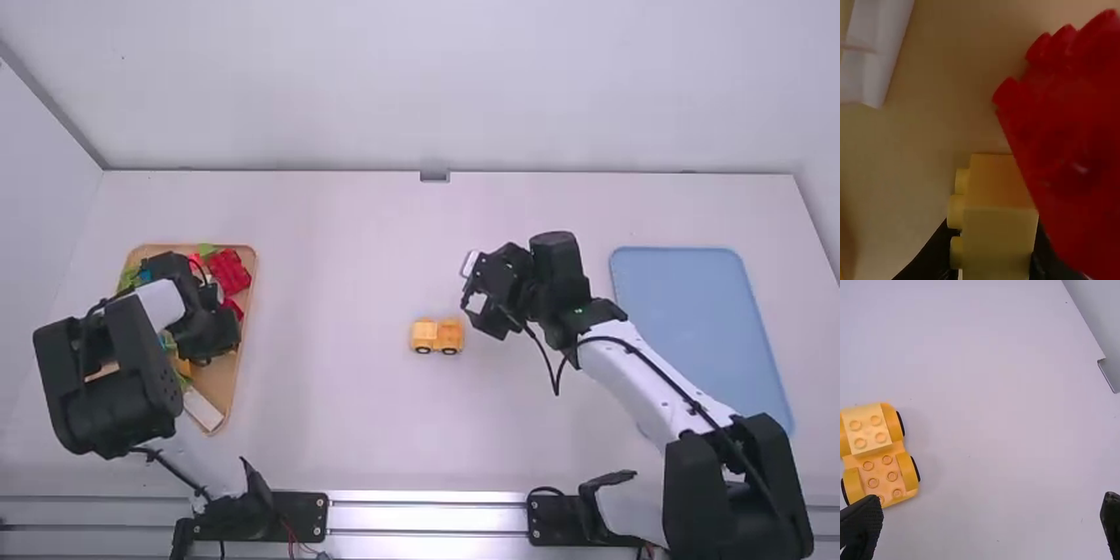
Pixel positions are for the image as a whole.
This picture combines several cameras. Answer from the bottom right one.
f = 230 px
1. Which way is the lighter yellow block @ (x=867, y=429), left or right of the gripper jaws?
left
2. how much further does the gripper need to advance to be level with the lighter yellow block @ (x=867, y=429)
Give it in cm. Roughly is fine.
10
